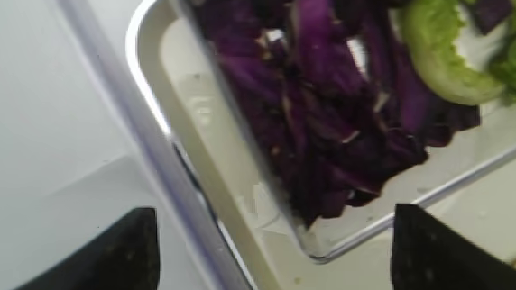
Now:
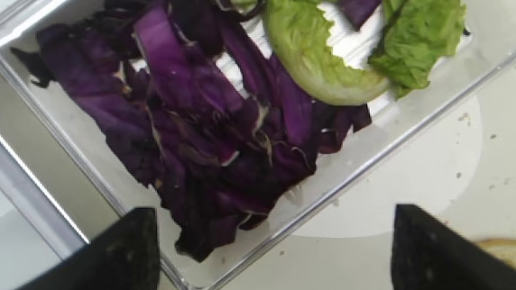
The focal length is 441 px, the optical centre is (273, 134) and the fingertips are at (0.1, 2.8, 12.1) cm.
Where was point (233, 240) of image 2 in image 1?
[340, 214]
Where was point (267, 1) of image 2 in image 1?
out of view
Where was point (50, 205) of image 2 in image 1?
[175, 157]
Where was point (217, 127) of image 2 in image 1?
[341, 105]
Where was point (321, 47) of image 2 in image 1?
[448, 45]
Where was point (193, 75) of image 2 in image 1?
[329, 52]
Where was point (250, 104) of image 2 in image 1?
[372, 89]
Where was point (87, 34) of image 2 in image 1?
out of view
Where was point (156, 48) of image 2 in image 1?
[310, 19]
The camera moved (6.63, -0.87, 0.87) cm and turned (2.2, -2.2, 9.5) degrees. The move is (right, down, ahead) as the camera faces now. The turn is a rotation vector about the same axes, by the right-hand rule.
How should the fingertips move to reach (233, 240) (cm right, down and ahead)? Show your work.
Match in image 1: (340, 214)
Lens distortion: small
Without the rotation = (340, 214) rotated by (-2.2, 2.2, -9.5) degrees = (372, 218)
Parallax in x = 372 - 233 = 139 px
Pixels from centre = 372 - 273 = 99 px
Depth = (focal length * move right - pixels from centre * move ahead) / parallax = (441 * 6.63 - 99 * 0.87) / 139 = (2923.83 - 86.13) / 139 = 2837.7 / 139 = 20.4 cm
Right of the camera = (x - centre x) * depth / focal length = (233 - 273) * 20.4 / 441 = -1.9 cm
Down from the camera = (y - centre y) * depth / focal length = (240 - 134) * 20.4 / 441 = 4.9 cm
From the fingertips = (right, down, depth) - fingertips = (-1.9, 4.9, 20.4) - (0.1, 2.8, 12.1) = (-2.0, 2.1, 8.3) cm
Would closing now pinch that exact spot? no
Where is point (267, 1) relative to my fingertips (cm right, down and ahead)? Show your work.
Match in image 1: out of view, so can't triangulate
Depth ~ 20.3 cm
Right of the camera = (x - centre x) * depth / focal length = (267 - 273) * 20.3 / 441 = -0.3 cm
Down from the camera = (y - centre y) * depth / focal length = (1 - 134) * 20.3 / 441 = -6.1 cm
From the fingertips = (right, down, depth) - fingertips = (-0.3, -6.1, 20.3) - (0.1, 2.8, 12.1) = (-0.4, -8.9, 8.2) cm
Would closing now pinch that exact spot? no
